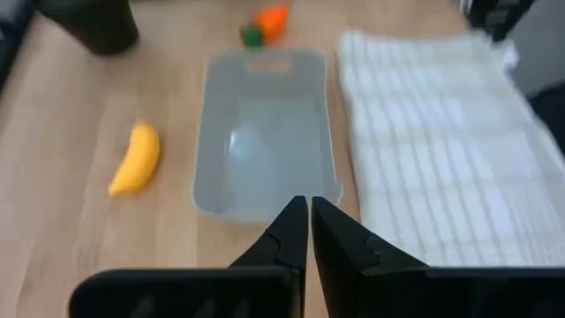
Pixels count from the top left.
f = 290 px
How far does the banana sit from the gripper fingertips in millimetres? No need to be exact.
285
